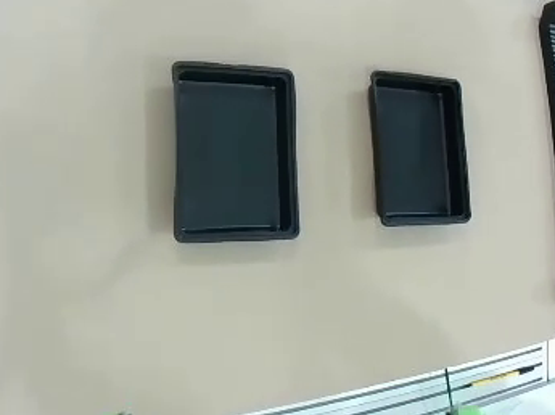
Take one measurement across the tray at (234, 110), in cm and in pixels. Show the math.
Real size ≈ 12.9 cm
Opposite edges: (178, 152), (295, 151)
Size in the image = √((295 - 178)² + (152 - 151)²) = 117 px
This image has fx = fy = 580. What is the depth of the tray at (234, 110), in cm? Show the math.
Distance from the camera = focal length × real size / size in the image = 580 × 12.9 / 117 = 63.9 cm
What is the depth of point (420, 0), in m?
0.73
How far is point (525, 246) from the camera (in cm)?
80.4
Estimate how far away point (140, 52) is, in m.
0.59
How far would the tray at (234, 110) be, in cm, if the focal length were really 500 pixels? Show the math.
Distance from the camera = focal length × real size / size in the image = 500 × 12.9 / 117 = 55.1 cm
